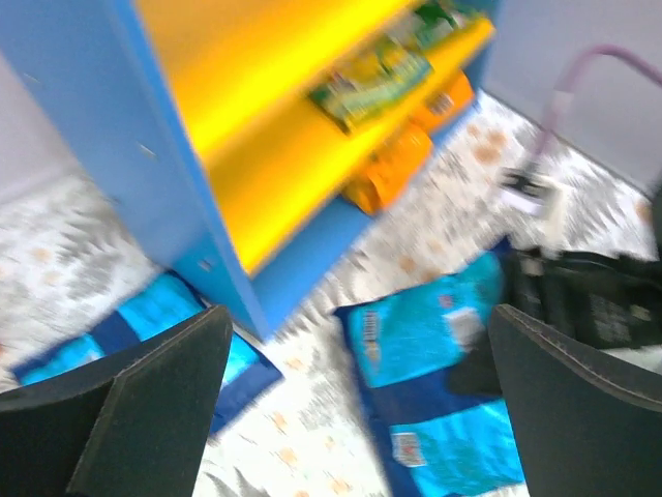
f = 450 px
- Give me the depth of the surface at (x=399, y=208). I need it in m.
- It's about 0.602m away.
- Give me the depth of the surface at (x=69, y=197). I need it in m.
- It's about 0.644m away.
- Give me the depth of the surface at (x=601, y=213). I need it in m.
- It's about 0.577m away.
- Give me the depth of the surface at (x=462, y=186). I need it in m.
- It's about 0.616m away.
- Give me the depth of the surface at (x=368, y=33). I need it in m.
- It's about 0.364m away.
- Give me the depth of the surface at (x=486, y=270). I need it in m.
- It's about 0.320m away.
- Along the viewing direction, how far away is the surface at (x=167, y=99) (m)?
- Close to 0.241m.
- What's the straight distance from the surface at (x=399, y=208) over to the surface at (x=167, y=99) (m)?
- It's about 0.404m.
